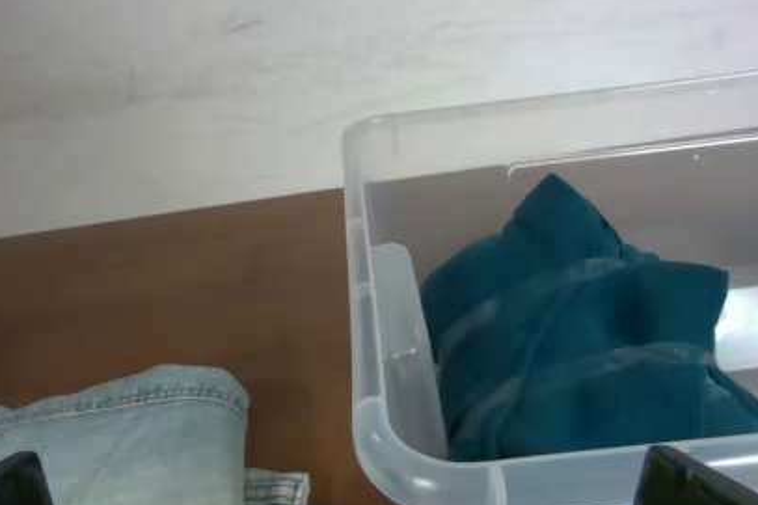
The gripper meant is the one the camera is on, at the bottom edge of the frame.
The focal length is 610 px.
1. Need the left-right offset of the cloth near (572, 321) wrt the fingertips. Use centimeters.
I'd say 10.3 centimeters right.
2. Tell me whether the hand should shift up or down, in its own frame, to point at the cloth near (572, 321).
It's down.
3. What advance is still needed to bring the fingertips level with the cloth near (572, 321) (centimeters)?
That'd be 16.8 centimeters.
